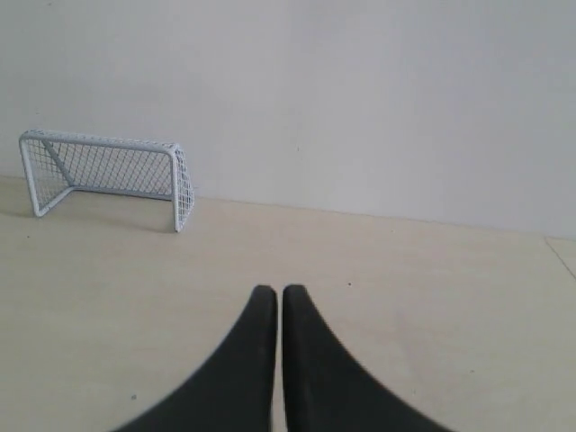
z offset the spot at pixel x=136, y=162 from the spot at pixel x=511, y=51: 108 mm
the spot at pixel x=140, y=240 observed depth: 583 mm
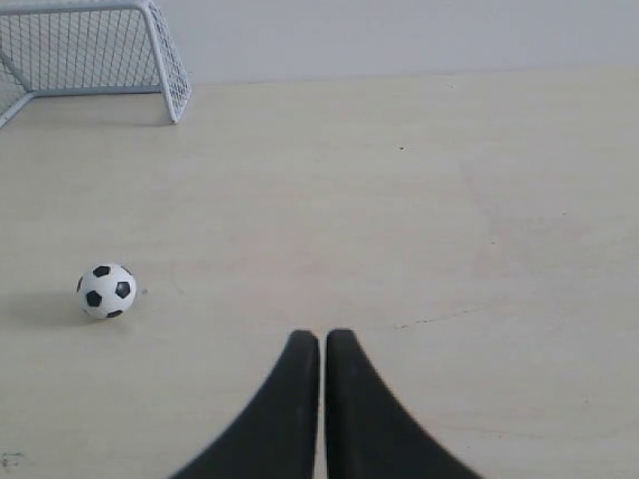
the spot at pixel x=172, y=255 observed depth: 413 mm
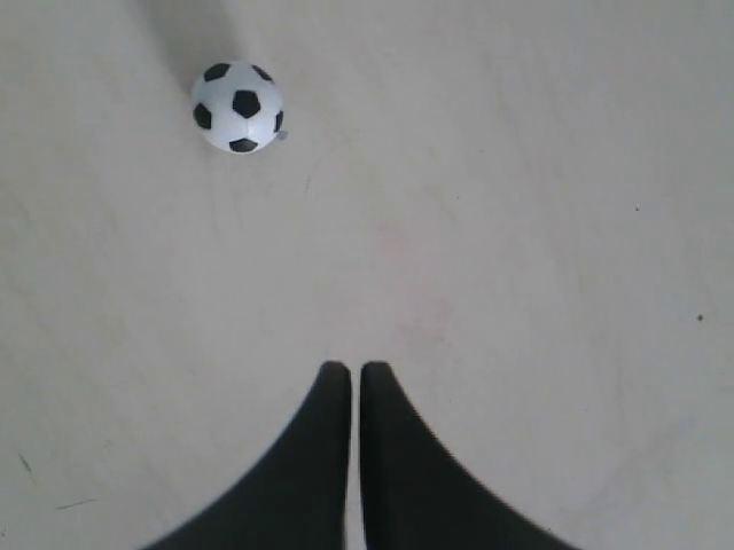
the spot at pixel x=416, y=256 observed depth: 270 mm
